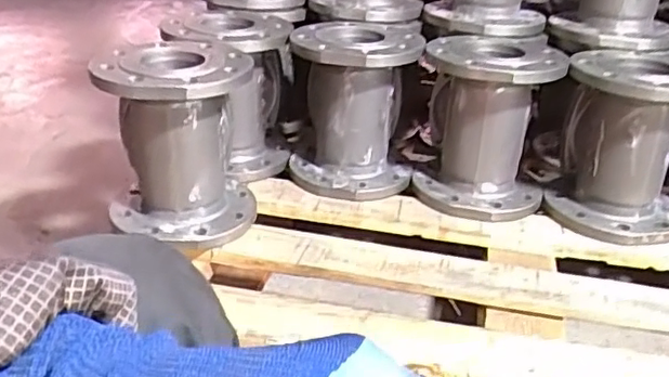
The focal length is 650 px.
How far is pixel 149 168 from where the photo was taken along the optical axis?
2.730 feet

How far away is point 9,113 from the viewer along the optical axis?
163.2 cm

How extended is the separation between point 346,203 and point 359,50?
22.1 centimetres

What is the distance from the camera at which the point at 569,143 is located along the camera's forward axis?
0.954m

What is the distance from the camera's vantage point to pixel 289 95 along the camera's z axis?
1.116 metres

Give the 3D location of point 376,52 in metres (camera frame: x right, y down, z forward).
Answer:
(0.055, -0.178, 0.858)

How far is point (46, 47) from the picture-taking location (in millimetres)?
1931

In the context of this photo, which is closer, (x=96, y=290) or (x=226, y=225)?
(x=96, y=290)

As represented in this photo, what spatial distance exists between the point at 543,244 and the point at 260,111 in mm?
457

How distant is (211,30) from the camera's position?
2.982 feet

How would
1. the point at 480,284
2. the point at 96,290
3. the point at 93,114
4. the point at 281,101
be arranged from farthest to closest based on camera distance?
the point at 93,114
the point at 281,101
the point at 480,284
the point at 96,290

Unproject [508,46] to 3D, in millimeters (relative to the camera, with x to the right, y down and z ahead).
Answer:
(250, -205, 942)

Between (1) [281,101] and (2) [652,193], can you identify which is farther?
(1) [281,101]

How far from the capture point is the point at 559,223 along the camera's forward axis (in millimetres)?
898

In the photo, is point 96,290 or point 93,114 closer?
point 96,290

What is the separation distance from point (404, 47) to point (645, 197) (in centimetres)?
38.2

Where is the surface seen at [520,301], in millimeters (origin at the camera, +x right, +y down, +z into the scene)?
(217, 132, 766)

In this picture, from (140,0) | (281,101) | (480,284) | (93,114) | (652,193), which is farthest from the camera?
(140,0)

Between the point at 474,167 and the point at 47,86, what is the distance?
1.236 metres

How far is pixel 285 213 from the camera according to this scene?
3.077ft

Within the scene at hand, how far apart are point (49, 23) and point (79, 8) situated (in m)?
0.124

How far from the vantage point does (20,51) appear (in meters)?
1.850

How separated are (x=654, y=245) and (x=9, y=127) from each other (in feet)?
4.763
